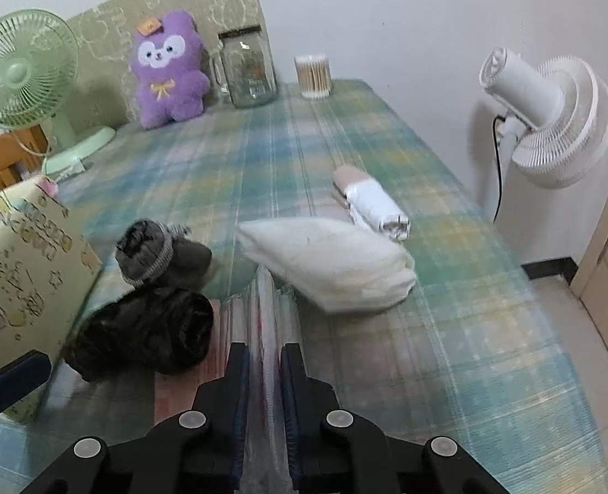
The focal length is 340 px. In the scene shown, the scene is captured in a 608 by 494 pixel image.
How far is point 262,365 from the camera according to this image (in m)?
0.128

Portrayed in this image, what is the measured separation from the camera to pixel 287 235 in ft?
0.568

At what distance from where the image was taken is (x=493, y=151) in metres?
0.724

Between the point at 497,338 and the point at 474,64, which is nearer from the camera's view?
the point at 497,338

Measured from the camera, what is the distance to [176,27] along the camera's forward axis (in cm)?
47.7

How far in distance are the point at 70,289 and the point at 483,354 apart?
27.2 centimetres

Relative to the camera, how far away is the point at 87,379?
157 mm

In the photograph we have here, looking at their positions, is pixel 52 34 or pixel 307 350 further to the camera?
pixel 52 34

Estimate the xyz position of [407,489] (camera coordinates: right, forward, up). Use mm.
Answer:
(27, 63, -57)

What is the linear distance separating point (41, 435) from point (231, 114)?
50.7cm

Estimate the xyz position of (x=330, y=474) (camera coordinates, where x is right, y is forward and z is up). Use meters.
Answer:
(0.007, 0.062, -0.049)

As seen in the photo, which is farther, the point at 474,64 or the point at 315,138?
the point at 474,64

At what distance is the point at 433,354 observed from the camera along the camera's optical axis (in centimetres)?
16.4

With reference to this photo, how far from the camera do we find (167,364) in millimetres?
146

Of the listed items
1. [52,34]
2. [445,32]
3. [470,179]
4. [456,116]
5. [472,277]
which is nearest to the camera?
[472,277]

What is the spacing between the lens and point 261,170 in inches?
13.32

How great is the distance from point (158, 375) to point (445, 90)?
0.736 metres

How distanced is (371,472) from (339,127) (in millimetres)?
404

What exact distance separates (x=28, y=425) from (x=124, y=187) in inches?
11.86

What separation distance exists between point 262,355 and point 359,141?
11.80 inches

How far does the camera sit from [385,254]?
0.169 meters

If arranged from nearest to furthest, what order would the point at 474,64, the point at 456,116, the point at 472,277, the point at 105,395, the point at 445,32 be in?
the point at 105,395, the point at 472,277, the point at 445,32, the point at 474,64, the point at 456,116

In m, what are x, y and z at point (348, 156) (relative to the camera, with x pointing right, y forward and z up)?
(0.048, 0.341, 0.094)
